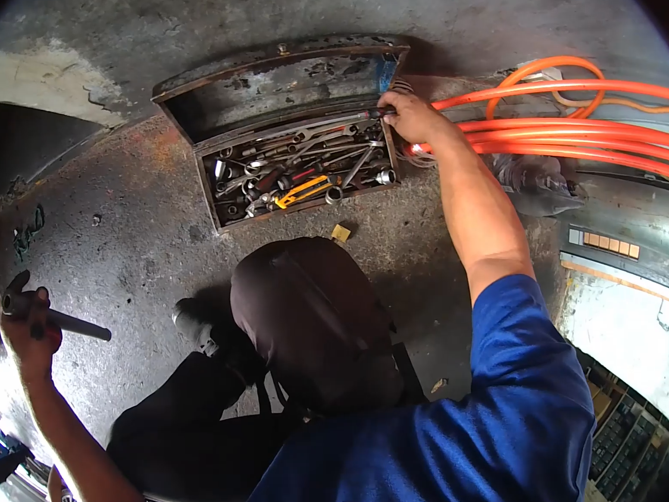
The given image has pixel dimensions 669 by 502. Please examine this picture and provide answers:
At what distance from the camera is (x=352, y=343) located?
1.011 feet

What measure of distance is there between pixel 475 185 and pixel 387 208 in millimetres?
336

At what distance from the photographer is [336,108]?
47.3 cm

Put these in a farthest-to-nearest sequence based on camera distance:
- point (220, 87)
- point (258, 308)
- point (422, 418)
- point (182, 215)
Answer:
point (182, 215) > point (220, 87) > point (258, 308) > point (422, 418)

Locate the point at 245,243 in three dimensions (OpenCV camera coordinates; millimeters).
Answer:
(-202, -18, 580)

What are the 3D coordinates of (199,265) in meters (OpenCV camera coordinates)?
(-0.318, 0.032, 0.568)

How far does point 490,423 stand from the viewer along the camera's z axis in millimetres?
144

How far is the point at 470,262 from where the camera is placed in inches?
12.18

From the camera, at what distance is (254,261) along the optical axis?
1.042ft

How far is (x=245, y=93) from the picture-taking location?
40.1 cm

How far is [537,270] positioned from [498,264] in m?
0.841

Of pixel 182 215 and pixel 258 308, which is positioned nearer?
pixel 258 308

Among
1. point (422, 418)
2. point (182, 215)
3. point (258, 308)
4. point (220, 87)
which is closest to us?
point (422, 418)

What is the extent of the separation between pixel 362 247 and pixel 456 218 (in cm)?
33.2

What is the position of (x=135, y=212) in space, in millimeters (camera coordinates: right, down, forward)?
(-471, -98, 495)

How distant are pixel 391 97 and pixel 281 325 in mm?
392

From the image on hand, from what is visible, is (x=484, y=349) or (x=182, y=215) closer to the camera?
(x=484, y=349)

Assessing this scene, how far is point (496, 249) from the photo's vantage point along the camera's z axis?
279 mm

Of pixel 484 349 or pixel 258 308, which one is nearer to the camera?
pixel 484 349

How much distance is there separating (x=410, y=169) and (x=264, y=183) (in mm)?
358

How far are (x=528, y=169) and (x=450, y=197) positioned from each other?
0.427 metres

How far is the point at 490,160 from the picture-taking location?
66.2cm

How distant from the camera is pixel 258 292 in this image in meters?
0.299
